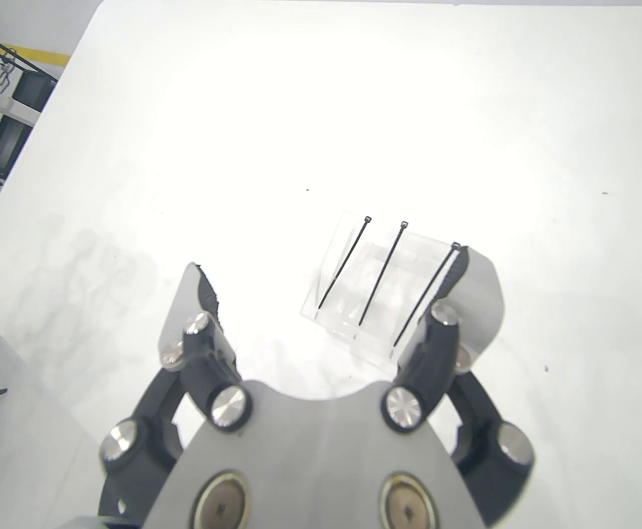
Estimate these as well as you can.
(1) Camera-to-point at (275, 145) range? No need to be exact. Answer in a sentence.
Solution: The point at (275, 145) sits about 257 mm away.
(2) Which is closer to the camera if you compare the point at (205, 101) and the point at (229, 307)? Answer in a sentence.
Solution: Pretty sure it's the point at (229, 307).
(3) Determine the distance from the point at (532, 51) to the point at (283, 338). No need to be exact. Tell me briefly.
Solution: About 343 mm apart.
(4) how far away is the point at (199, 27) from the camera in this shot
No need to be exact. Answer in a sentence.
Solution: The camera is 307 mm from the point at (199, 27).
